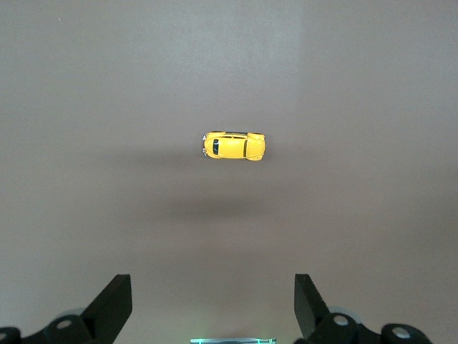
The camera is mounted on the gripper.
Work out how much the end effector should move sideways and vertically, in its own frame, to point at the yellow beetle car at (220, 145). left 9 mm, up 86 mm
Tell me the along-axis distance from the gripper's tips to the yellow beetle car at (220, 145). 308 mm
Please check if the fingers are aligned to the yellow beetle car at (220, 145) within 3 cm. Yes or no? no
